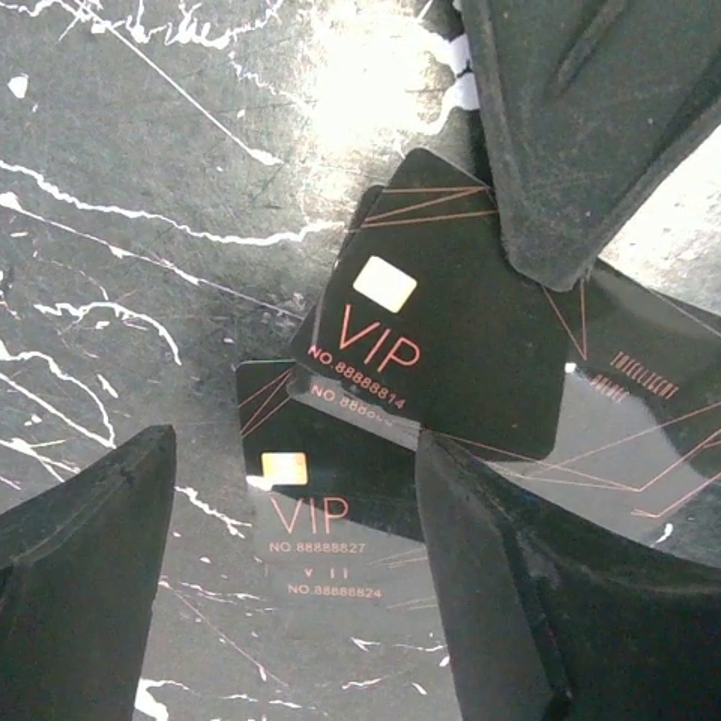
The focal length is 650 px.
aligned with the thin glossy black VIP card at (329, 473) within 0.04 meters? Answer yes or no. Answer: Yes.
